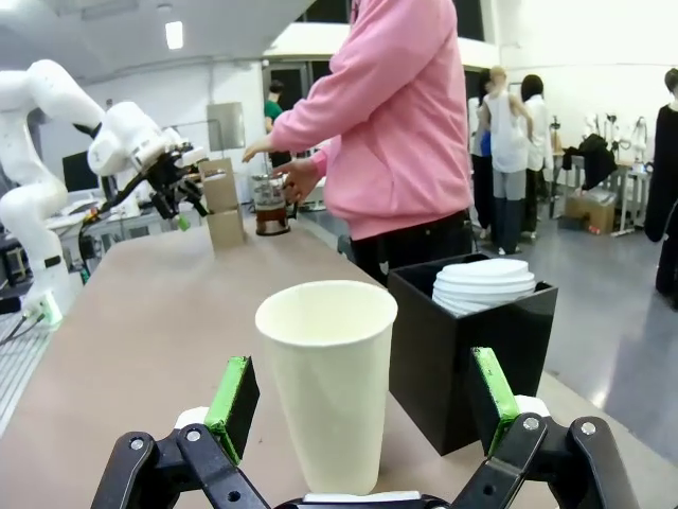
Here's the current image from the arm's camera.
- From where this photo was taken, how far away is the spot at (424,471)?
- I'd say 28.9 cm.
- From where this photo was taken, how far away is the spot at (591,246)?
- I'd say 338.8 cm.
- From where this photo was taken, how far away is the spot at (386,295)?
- I'd say 25.2 cm.
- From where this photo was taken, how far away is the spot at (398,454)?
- I'd say 31.2 cm.
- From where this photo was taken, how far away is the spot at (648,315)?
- I'd say 200.7 cm.
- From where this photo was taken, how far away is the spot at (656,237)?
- I'd say 213.4 cm.
